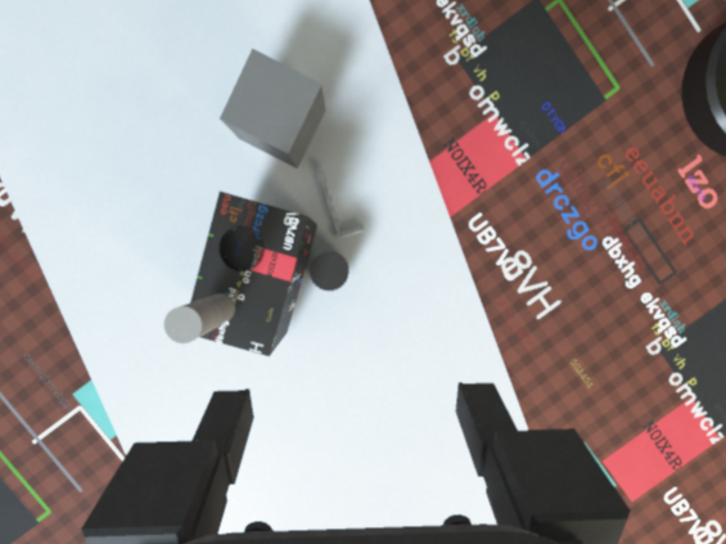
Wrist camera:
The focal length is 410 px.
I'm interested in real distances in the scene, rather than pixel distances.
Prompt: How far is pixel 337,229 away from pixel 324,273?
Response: Approx. 37 millimetres

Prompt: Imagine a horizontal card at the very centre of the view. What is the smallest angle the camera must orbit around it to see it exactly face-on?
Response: Approx. 4 deg

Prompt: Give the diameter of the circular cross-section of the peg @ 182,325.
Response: Approx. 15 millimetres

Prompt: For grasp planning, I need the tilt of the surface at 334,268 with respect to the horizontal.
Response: Approx. 0 deg

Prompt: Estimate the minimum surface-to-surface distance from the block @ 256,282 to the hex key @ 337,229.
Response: Approx. 9 millimetres

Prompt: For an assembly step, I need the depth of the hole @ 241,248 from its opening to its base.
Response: Approx. 9 millimetres

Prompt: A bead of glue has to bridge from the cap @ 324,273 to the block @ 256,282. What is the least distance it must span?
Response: Approx. 5 millimetres

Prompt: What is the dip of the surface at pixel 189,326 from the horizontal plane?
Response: Approx. 0 deg

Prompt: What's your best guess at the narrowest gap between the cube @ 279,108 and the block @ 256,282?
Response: Approx. 30 millimetres

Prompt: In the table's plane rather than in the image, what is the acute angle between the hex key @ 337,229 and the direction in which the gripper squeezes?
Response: Approx. 74 deg

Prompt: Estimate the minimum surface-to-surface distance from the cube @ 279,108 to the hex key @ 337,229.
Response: Approx. 9 millimetres

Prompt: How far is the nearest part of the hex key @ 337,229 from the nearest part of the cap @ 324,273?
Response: Approx. 8 millimetres

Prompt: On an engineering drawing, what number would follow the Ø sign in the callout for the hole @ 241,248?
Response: Approx. 23 millimetres

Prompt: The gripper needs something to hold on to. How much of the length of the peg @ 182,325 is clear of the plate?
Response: Approx. 47 millimetres

